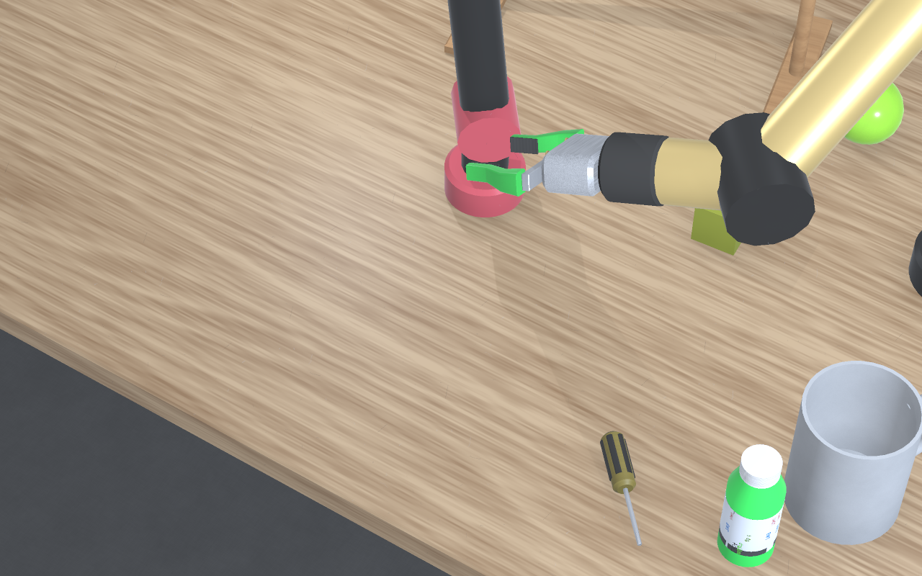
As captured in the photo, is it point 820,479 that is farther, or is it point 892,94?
point 892,94

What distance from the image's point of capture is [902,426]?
158.1 cm

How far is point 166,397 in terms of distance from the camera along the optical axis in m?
1.680

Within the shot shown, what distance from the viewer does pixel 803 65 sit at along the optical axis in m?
1.895

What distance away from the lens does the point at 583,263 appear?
1773mm

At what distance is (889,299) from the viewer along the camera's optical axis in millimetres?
1749

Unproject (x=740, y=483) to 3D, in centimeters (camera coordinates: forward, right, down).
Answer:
(152.1, 20.3, 14.2)

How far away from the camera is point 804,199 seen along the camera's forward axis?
1.451 m

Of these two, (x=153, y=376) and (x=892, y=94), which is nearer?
(x=153, y=376)

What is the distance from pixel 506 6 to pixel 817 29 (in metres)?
0.292

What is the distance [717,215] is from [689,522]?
0.285m

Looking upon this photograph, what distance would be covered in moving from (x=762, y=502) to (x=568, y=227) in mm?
372

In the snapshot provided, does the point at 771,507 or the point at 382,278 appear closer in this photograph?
the point at 771,507

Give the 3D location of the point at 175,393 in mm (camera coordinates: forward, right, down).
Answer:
(1683, -230, 85)

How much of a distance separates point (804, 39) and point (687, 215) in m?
0.203

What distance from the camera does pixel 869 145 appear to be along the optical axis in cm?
186.4

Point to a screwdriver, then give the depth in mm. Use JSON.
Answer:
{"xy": [620, 470], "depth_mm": 1612}

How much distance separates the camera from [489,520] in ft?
5.267
